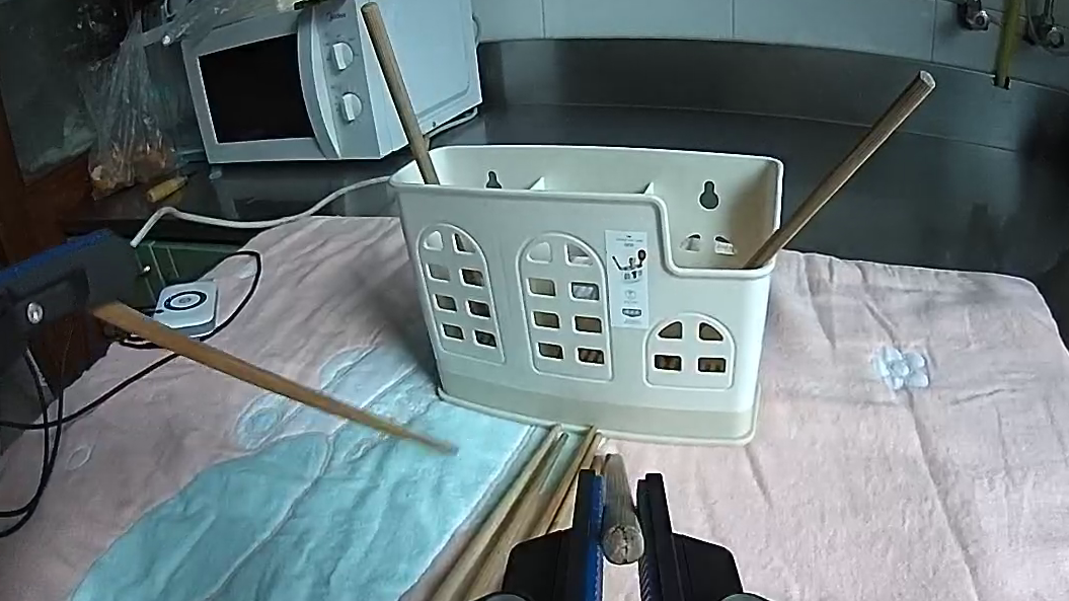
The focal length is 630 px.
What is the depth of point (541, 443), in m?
0.34
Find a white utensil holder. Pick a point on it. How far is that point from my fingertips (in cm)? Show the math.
Where the fingertips would meet: pixel (616, 507), depth ≈ 12.9 cm
White utensil holder: pixel (582, 288), depth ≈ 29.8 cm
Forward = object depth − fingertip depth = 29.8 − 12.9 = 16.9 cm
Right of the fingertips ≈ -1.5 cm
Down from the fingertips ≈ -5.9 cm
Straight-line distance = √(forward² + right² + down²) = √(16.9² + (-1.5)² + (-5.9)²) = 18.0 cm
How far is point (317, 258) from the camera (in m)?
0.56
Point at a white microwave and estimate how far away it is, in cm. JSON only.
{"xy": [284, 86], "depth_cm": 79.3}
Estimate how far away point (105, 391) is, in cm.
39.3
